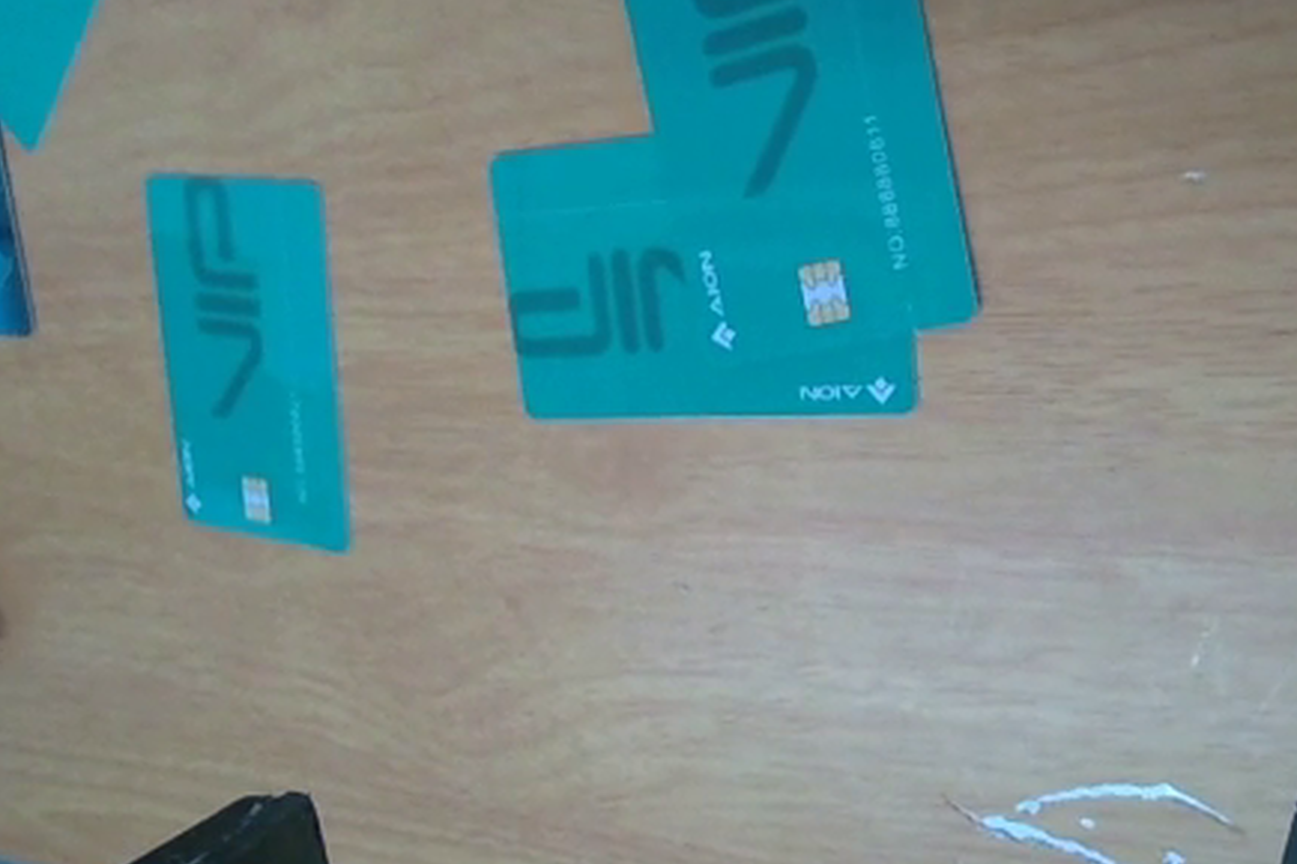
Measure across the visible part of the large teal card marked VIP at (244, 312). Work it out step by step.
Real size ≈ 8.4 cm
Endpoints: (232, 179), (266, 536)
Size in the image = √((266 - 232)² + (536 - 179)²) = 359 px
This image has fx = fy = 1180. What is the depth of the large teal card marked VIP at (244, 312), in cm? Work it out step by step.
Distance from the camera = focal length · real size / size in the image = 1180 · 8.4 / 359 = 27.6 cm
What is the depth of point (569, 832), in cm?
26.8
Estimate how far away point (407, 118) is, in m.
0.239
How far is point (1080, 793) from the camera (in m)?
0.216
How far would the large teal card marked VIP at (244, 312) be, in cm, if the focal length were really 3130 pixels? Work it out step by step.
Distance from the camera = focal length · real size / size in the image = 3130 · 8.4 / 359 = 73.2 cm
